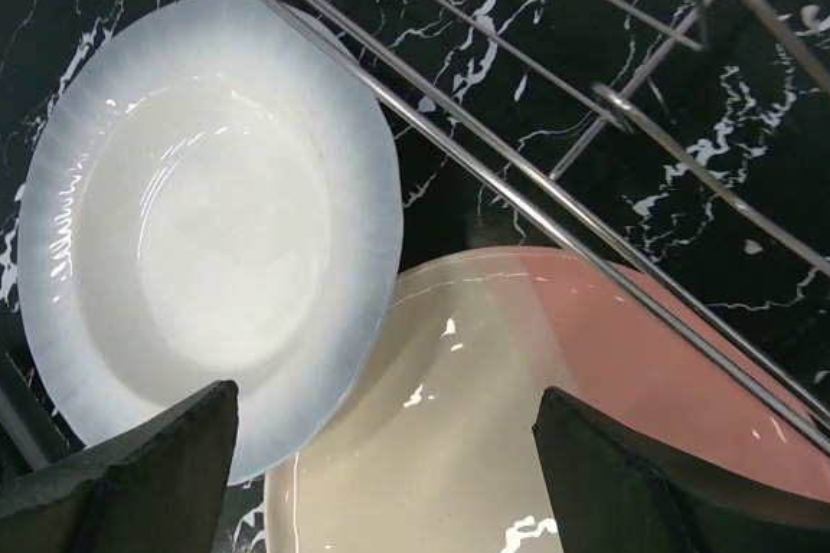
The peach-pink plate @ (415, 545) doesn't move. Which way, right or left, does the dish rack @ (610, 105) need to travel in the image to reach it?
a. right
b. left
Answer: b
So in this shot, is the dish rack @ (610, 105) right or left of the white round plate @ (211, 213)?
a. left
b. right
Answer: b
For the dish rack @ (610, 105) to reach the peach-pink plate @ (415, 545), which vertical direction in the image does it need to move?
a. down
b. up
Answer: a
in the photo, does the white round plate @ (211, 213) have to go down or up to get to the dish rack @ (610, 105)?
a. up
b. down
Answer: a
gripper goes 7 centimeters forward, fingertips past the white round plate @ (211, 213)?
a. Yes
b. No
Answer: b
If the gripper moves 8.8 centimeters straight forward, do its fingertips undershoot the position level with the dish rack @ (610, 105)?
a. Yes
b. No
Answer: a
